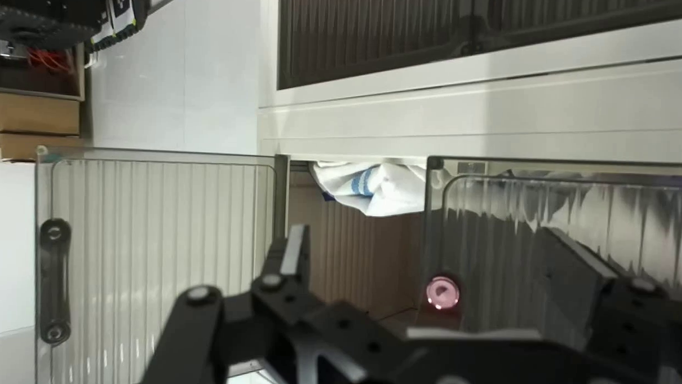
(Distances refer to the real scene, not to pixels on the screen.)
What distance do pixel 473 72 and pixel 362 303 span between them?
0.376 meters

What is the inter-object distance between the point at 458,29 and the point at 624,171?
11.9cm

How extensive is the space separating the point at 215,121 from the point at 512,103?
113.2cm

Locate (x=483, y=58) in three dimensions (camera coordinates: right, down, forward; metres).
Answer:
(0.081, -0.075, 0.229)

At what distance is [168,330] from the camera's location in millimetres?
95

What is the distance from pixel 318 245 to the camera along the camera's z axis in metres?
0.474

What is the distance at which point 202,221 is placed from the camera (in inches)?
14.24

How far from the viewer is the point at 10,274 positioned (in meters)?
2.033

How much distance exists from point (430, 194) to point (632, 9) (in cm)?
14.2

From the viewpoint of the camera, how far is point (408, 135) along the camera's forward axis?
266mm

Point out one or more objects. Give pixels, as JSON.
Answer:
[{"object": "pink stud", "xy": [442, 292]}]

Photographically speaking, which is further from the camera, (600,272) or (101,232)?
(101,232)

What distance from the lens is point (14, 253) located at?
79.98 inches

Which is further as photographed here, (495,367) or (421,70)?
(421,70)

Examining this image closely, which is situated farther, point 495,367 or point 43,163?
point 43,163

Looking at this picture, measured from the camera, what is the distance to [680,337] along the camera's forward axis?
11.2 centimetres

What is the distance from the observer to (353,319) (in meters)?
0.092

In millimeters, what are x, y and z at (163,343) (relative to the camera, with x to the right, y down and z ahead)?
(-39, 34, 90)
